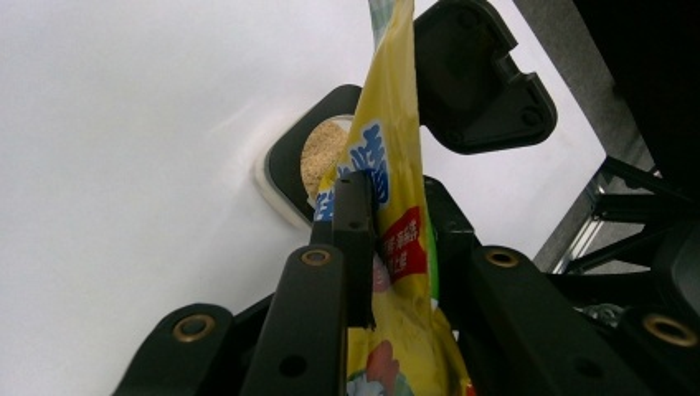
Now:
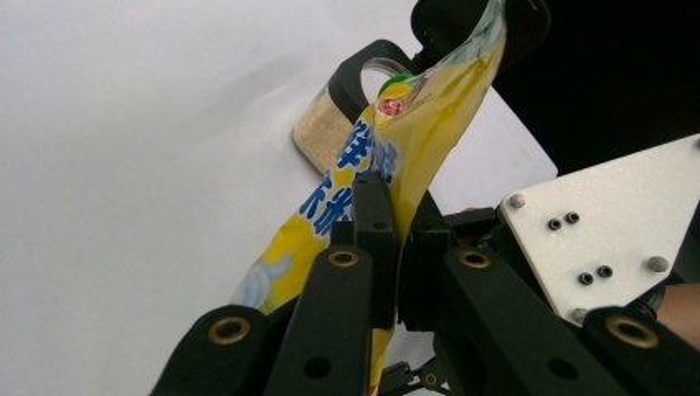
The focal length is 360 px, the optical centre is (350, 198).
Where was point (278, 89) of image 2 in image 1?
[238, 111]
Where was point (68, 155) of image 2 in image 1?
[10, 234]
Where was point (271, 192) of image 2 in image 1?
[228, 240]
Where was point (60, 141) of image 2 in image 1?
out of view
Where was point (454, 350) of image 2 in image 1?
on the gripper
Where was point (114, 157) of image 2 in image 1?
[58, 227]
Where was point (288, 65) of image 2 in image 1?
[252, 73]
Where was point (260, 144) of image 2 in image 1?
[215, 186]
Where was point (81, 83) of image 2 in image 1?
[8, 148]
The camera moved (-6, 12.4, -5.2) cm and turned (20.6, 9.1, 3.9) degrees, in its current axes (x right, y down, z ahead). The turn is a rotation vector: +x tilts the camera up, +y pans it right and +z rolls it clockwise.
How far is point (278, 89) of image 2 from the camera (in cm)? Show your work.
Match in image 1: (238, 111)
Lens distortion: small
With the camera's turn undone = (238, 111) rotated by (-20.6, -9.1, -3.9) degrees = (172, 251)
Shift in y = 251 - 89 = 162 px
Pixels from centre = 251 - 198 = 53 px
Depth = (focal length × move down - pixels from centre × move ahead) / shift = (360 × 12.4 - 53 × (-5.2)) / 162 = (4464 - (-275.6)) / 162 = 4739.6 / 162 = 29.3 cm
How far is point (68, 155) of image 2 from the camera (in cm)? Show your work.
Match in image 1: (10, 234)
Lens distortion: small
With the camera's turn undone = (10, 234) rotated by (-20.6, -9.1, -3.9) degrees = (-173, 436)
Shift in y = 436 - 155 = 281 px
Pixels from centre = 436 - 198 = 238 px
Depth = (focal length × move down - pixels from centre × move ahead) / shift = (360 × 12.4 - 238 × (-5.2)) / 281 = (4464 - (-1237.6)) / 281 = 5701.6 / 281 = 20.3 cm
